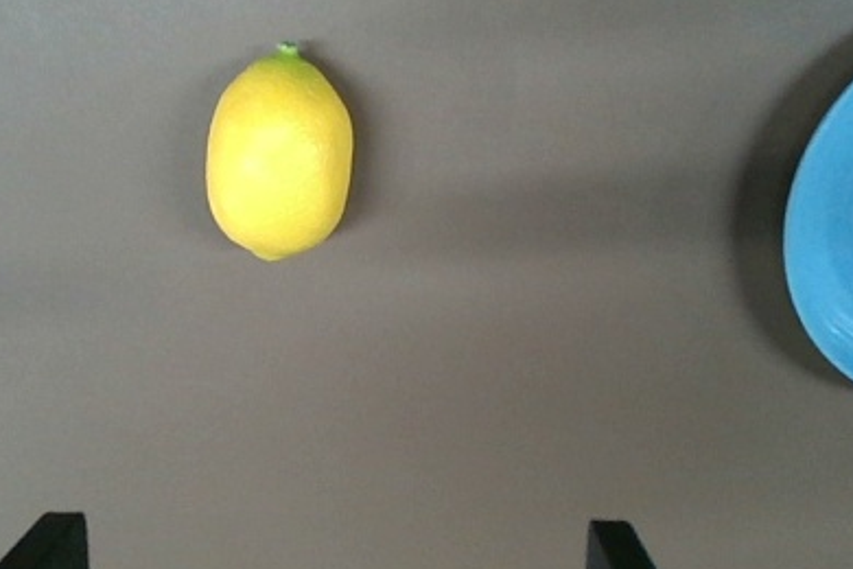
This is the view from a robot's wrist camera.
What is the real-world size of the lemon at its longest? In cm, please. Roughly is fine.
Measured along its longest side, the lemon is about 9 centimetres.
